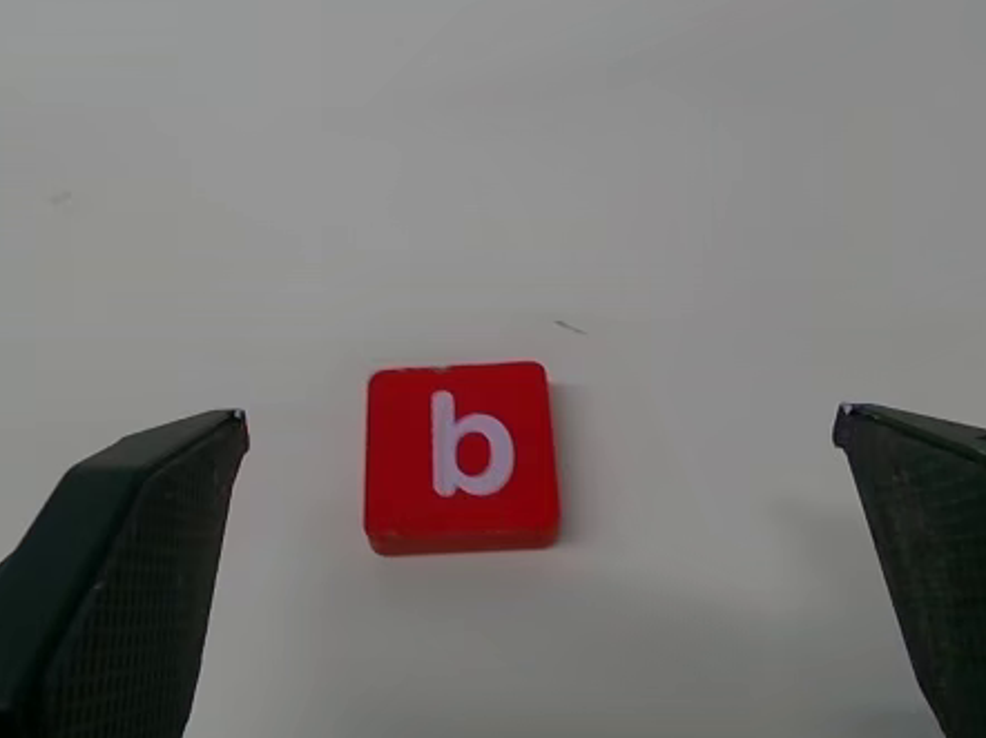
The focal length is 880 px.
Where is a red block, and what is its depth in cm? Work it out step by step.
Pixel: (460, 473)
Edge pixels: (366, 464), (555, 454)
Apparent size = sqrt((555 - 366)**2 + (464 - 454)**2) = 189 px
Actual size ~ 3.1 cm
Distance = focal length * actual size / apparent size = 880 * 3.1 / 189 = 14.4 cm
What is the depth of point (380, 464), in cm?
14.5
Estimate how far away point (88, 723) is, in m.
0.062
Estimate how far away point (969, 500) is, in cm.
7.8
